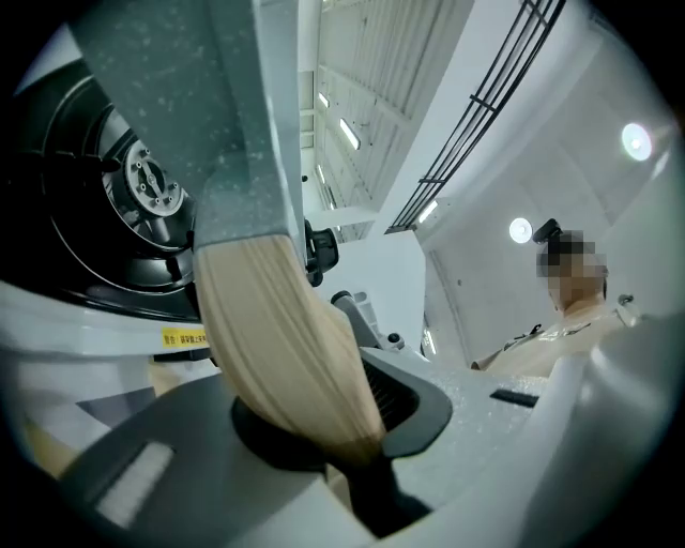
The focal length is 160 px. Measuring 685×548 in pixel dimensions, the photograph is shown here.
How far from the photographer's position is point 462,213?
355.7 centimetres

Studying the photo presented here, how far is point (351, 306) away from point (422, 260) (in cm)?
400.5

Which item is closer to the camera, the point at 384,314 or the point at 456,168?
the point at 456,168

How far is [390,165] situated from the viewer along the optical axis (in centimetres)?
206.3

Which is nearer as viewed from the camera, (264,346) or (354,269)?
(264,346)

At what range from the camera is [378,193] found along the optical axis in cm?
267.0

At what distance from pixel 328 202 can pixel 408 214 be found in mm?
3280

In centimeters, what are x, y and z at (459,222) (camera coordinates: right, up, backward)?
(332.1, 142.2, -391.9)

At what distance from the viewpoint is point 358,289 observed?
3.187m

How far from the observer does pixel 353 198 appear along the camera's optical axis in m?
3.987

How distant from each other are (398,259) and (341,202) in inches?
106.04

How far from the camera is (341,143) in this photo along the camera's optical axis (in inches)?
147.12

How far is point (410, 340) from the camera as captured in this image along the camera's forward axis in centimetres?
315.3

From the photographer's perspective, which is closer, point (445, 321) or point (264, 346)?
point (264, 346)

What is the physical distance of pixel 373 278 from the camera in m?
3.318

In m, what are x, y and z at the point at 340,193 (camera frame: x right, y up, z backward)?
(-0.073, 2.505, -4.830)

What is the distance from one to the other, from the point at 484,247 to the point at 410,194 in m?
3.010
